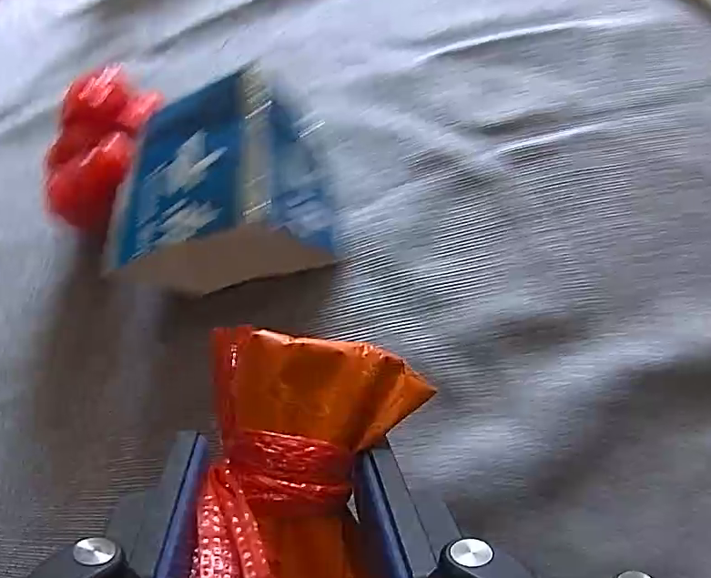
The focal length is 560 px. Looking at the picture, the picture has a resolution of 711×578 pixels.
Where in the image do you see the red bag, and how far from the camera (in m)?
[94, 153], 0.191 m

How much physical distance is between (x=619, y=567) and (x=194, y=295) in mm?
165

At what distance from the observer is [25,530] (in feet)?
0.534

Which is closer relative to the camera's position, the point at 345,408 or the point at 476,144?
the point at 345,408

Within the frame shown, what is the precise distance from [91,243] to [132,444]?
10.1cm

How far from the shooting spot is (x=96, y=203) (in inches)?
7.61

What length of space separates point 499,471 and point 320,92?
0.572 feet

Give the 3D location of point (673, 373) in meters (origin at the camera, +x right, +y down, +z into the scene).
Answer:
(0.093, 0.024, 0.142)

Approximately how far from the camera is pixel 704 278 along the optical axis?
15.4 cm

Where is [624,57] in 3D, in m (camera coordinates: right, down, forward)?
(0.119, -0.098, 0.208)

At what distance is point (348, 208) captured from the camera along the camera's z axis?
200mm

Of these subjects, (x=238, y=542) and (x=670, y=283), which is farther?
(x=670, y=283)

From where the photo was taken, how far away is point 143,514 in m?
0.084

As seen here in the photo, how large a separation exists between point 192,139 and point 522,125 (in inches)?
4.78

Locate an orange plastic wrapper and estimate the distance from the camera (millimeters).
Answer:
[292, 475], 110 millimeters

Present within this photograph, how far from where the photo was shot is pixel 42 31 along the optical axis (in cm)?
38.5

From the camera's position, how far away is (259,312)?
7.35 inches

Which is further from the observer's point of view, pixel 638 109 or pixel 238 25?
pixel 238 25

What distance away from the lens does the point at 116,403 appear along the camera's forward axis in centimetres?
18.2
